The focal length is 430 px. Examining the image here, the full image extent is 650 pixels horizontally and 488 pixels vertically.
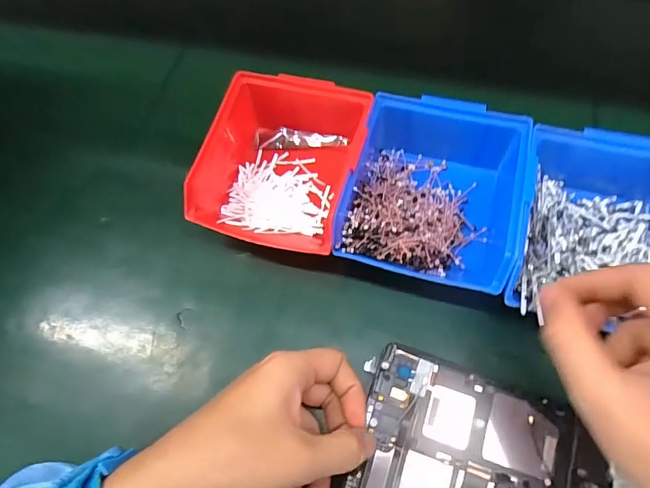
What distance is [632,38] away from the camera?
744 mm

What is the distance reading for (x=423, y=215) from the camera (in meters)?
0.342

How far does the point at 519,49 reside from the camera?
2.839 feet

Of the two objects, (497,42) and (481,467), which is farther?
(497,42)

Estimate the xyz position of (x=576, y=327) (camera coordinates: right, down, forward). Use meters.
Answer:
(0.127, 0.042, 0.218)

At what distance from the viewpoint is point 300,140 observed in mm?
395

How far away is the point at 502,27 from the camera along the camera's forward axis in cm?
86.6

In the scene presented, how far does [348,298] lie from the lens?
0.344 metres

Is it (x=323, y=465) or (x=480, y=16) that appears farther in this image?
(x=480, y=16)

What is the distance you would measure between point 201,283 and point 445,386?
205 mm

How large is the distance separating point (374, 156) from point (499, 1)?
2.220ft

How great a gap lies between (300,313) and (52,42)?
0.709 meters

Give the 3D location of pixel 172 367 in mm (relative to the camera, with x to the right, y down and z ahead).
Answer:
(-117, 95, 331)

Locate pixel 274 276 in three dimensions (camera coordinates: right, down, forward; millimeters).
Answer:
(-41, 26, 352)

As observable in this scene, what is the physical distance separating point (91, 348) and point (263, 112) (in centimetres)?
24.5

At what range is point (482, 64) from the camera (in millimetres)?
905

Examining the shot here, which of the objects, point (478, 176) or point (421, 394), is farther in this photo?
point (478, 176)

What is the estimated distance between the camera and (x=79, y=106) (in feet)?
2.545

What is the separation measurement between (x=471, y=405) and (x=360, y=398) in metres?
0.074

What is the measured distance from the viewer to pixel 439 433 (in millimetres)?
279

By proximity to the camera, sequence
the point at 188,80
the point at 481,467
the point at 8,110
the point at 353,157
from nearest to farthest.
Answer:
the point at 481,467 → the point at 353,157 → the point at 188,80 → the point at 8,110

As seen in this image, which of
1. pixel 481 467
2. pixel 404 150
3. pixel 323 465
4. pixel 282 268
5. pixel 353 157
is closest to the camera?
pixel 323 465

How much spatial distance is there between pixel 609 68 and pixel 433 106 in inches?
25.72
